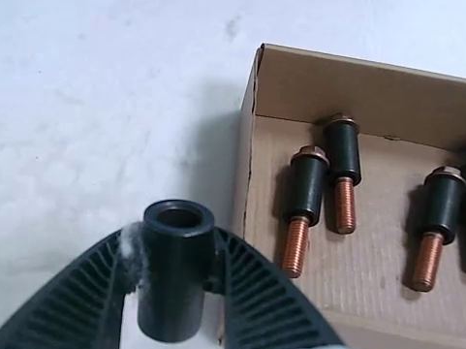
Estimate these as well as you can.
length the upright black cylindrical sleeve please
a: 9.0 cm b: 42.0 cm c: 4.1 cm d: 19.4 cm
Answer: c
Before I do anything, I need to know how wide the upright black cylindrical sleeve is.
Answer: 2.0 cm
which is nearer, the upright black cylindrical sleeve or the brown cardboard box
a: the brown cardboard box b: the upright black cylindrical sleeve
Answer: b
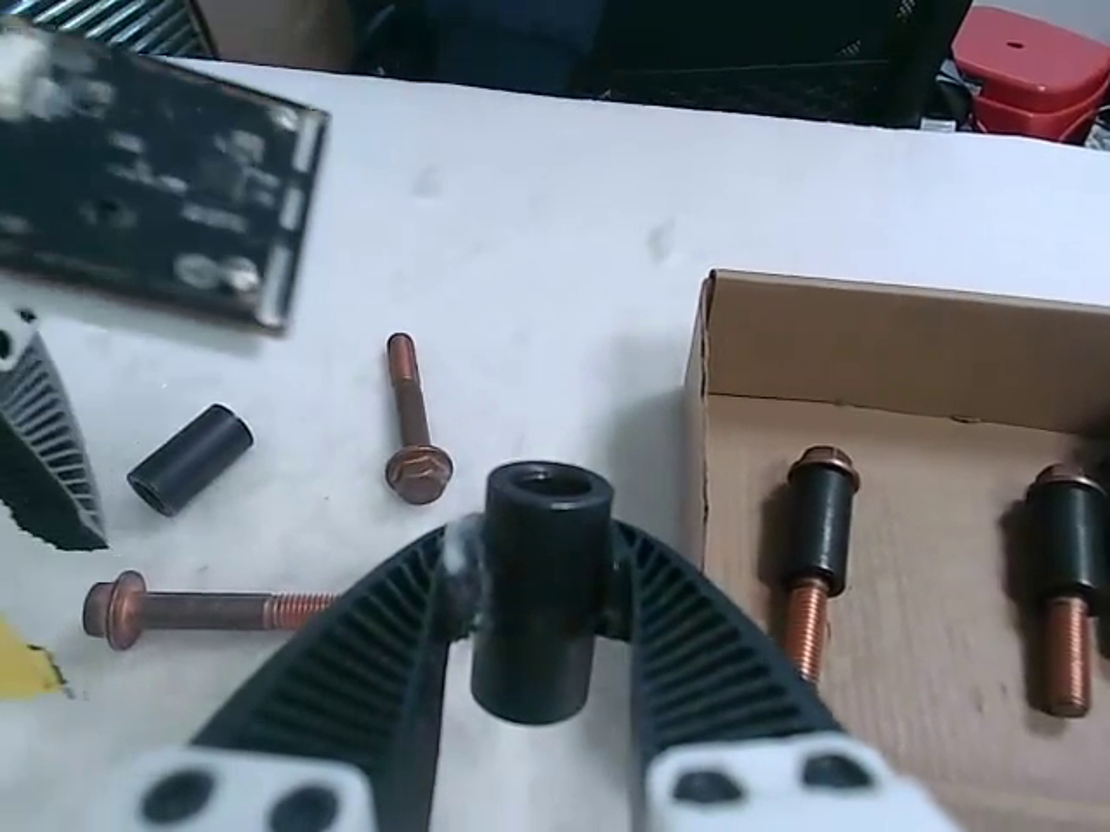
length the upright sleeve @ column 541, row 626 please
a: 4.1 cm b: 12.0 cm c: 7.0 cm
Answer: a
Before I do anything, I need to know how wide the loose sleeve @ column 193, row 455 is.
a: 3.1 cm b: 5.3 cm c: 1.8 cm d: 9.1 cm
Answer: c
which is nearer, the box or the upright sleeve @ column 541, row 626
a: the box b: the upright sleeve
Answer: b
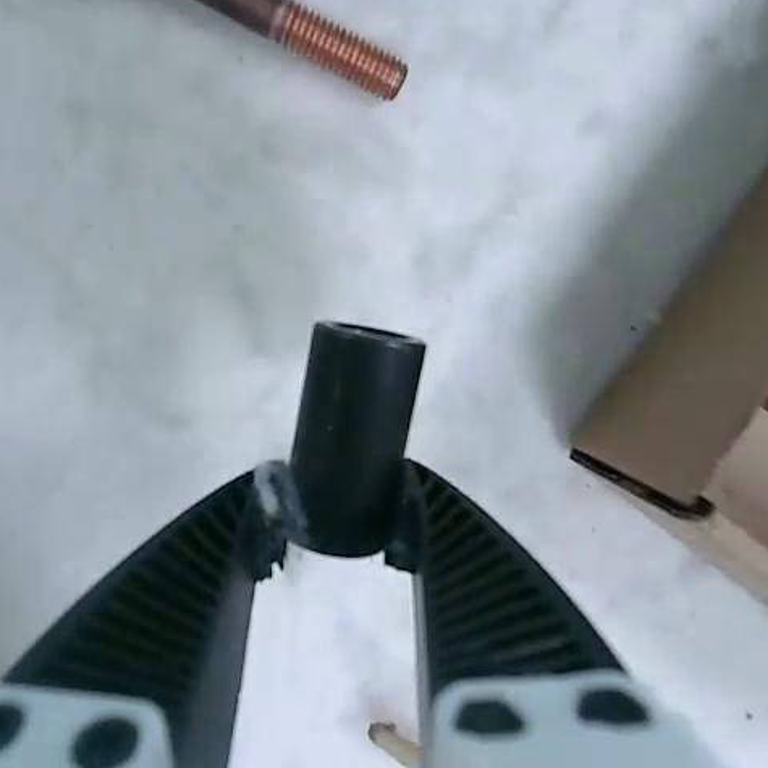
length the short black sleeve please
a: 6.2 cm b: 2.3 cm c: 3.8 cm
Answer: c
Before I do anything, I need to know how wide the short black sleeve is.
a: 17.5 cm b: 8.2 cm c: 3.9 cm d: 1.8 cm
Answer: d
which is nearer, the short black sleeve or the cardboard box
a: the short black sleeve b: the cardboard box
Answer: a
